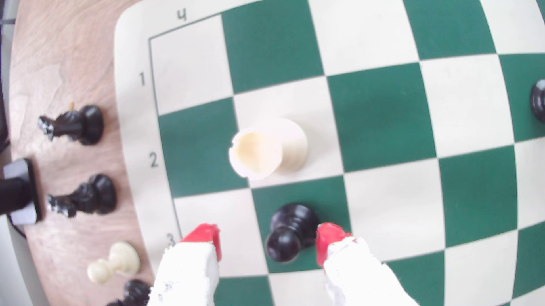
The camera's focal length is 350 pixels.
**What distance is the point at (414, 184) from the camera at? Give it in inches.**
approximately 4.9 in

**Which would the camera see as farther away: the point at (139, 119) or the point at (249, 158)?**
the point at (139, 119)

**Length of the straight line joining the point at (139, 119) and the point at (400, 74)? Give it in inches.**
approximately 4.4 in

